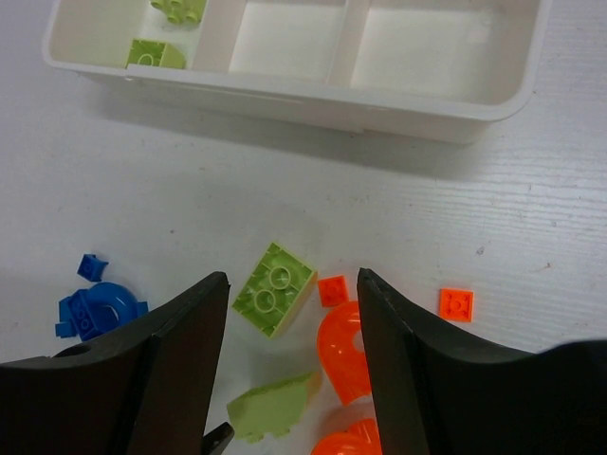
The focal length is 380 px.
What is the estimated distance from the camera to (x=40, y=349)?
28.9 cm

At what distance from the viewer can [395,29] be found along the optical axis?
22.1cm

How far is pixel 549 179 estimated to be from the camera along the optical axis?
193mm

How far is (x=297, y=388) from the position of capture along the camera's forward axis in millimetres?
195

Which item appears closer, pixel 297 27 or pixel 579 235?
pixel 579 235

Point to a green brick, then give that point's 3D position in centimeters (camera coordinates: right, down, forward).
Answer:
(275, 287), at (-1.7, 3.3, 21.3)

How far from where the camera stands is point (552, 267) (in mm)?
189

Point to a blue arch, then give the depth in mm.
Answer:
(100, 308), 260 mm

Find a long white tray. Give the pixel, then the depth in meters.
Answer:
(285,99), 0.184 meters

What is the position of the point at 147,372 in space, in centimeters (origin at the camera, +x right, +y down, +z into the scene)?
(-3.2, 2.8, 7.4)

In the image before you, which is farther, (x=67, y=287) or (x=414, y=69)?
(x=67, y=287)

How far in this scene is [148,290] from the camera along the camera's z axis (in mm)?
263

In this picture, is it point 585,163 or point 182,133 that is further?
point 182,133

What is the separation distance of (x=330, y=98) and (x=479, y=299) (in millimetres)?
129

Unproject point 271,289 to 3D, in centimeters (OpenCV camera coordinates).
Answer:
(-1.9, 3.4, 21.5)

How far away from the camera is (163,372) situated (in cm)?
8.2

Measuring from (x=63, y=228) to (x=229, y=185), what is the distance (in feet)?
0.491

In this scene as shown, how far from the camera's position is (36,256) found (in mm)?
299

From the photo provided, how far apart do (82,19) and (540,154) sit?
293mm

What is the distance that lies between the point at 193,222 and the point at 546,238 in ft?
0.693

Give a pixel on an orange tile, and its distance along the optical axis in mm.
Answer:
(456,303), 199 mm
